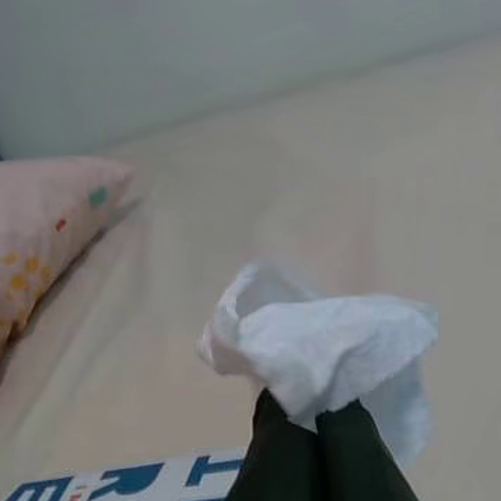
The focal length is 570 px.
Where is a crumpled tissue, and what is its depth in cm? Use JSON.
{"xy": [322, 342], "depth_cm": 9.1}
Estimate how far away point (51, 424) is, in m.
0.40
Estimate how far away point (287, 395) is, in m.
0.09
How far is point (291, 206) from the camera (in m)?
0.53
